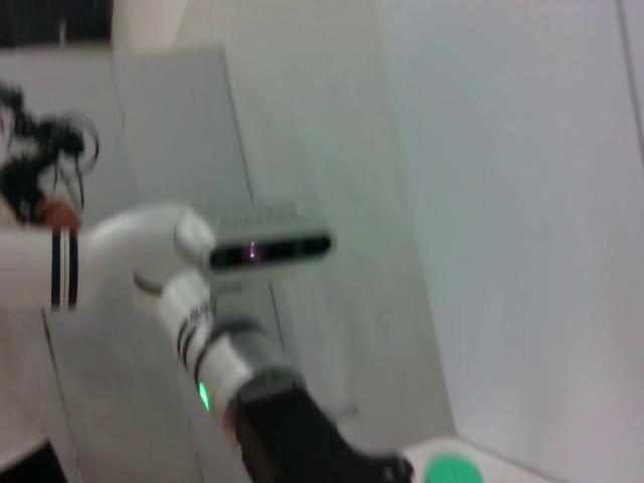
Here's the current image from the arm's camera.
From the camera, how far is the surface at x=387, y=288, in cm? ~114.2 centimetres
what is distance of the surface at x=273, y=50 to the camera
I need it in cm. ~149.4 centimetres
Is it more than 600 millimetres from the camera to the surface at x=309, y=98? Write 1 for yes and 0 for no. 1
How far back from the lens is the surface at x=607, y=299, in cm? ~60.3 centimetres
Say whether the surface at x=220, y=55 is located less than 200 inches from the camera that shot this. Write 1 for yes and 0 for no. 1
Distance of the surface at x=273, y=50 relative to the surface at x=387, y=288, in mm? ~702 millimetres
